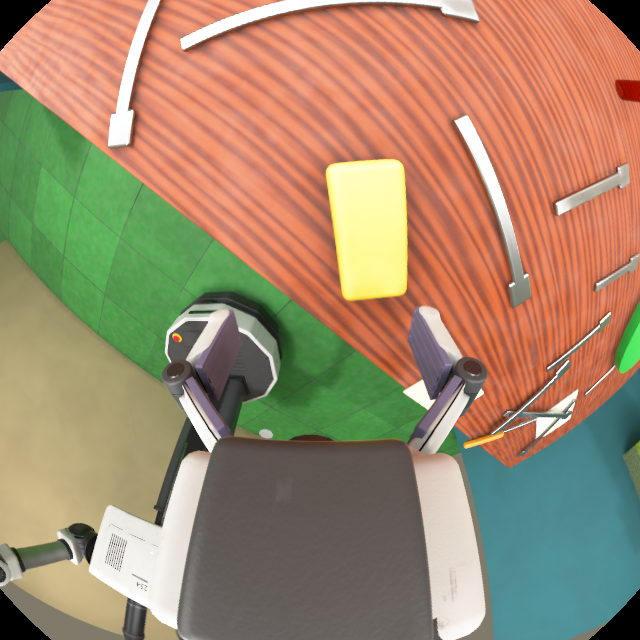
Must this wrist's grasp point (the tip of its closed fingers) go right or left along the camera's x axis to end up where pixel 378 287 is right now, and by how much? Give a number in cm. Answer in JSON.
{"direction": "right", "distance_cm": 4.8}

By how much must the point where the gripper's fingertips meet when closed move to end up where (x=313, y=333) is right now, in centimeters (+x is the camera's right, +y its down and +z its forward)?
(-3.5, 6.5, 113.5)

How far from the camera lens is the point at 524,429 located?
0.46 metres

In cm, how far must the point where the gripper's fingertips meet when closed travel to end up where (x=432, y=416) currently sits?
7.8

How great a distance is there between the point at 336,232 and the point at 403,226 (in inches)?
2.10

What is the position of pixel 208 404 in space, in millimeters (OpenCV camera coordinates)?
(-40, 30, 80)

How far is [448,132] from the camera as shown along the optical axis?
0.15m

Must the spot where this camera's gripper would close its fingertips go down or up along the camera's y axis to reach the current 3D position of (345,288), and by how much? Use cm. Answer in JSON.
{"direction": "up", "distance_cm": 3.0}

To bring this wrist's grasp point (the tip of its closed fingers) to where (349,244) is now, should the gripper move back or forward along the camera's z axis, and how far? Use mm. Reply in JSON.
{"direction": "forward", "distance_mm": 54}

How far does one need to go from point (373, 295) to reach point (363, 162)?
11.2cm

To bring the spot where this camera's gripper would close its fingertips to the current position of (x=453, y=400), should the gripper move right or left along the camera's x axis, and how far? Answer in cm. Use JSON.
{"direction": "right", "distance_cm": 4.5}

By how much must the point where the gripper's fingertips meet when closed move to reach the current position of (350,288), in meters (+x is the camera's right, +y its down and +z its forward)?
(0.024, -0.030, 0.078)

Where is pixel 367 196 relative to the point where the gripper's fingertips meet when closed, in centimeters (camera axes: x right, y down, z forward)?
(3.3, -9.4, 3.1)

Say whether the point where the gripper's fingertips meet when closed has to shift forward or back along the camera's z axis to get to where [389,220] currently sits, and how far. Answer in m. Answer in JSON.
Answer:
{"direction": "forward", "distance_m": 0.041}

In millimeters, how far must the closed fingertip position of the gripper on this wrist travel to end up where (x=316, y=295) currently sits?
120

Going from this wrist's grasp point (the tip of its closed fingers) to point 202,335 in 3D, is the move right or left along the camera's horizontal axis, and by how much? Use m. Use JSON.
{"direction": "left", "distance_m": 0.059}

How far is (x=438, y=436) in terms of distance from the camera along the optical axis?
2.87 inches

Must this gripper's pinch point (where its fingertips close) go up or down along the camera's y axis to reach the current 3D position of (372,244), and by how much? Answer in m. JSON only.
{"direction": "up", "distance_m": 0.062}

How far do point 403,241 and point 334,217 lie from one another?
5.8cm

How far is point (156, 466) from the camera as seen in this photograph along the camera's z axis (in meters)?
1.18
